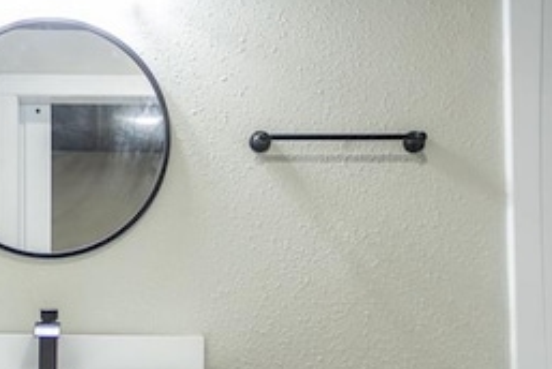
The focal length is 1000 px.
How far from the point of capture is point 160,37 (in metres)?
2.62

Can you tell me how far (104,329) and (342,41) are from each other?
96cm

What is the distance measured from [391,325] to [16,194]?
3.34ft

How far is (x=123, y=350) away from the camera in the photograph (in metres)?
2.48

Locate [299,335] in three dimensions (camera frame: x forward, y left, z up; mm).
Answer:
(2553, -59, -384)

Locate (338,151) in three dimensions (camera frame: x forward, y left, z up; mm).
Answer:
(2631, -154, 82)

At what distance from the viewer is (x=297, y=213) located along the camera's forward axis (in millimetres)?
2595

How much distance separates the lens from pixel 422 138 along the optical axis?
2.63 m

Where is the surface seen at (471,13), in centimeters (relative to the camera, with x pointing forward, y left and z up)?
(274, -49, 43)

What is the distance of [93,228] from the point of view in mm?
2533

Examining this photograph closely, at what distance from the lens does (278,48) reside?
8.71 ft

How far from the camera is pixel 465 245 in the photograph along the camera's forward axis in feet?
8.68

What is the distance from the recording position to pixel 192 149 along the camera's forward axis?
259cm

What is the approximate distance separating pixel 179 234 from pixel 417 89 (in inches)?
28.4

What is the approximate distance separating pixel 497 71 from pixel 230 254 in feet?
2.73

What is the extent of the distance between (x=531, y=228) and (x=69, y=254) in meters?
1.17

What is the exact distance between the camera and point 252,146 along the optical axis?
102 inches

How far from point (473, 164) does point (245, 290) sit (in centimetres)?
67
